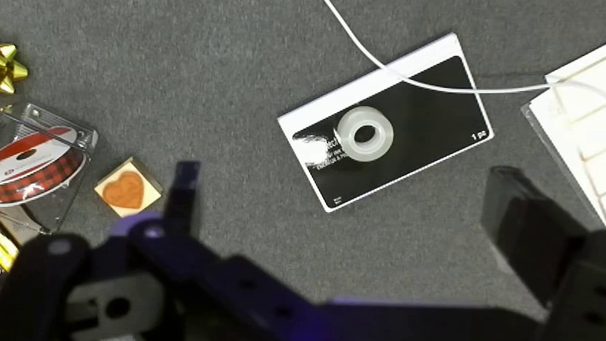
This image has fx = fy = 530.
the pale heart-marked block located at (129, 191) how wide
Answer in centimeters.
About 5.3 centimeters.
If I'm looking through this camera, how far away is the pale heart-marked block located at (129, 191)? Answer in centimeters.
About 55.6 centimeters.
